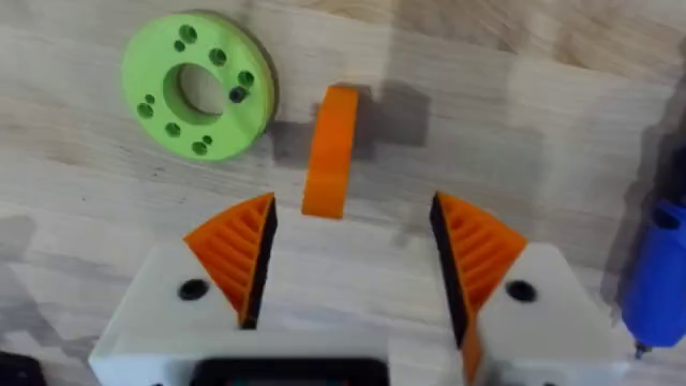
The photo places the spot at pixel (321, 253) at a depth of twelve inches.
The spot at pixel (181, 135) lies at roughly ten inches from the camera.
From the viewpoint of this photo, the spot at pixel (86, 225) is twelve inches away.
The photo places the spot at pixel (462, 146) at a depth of ten inches.
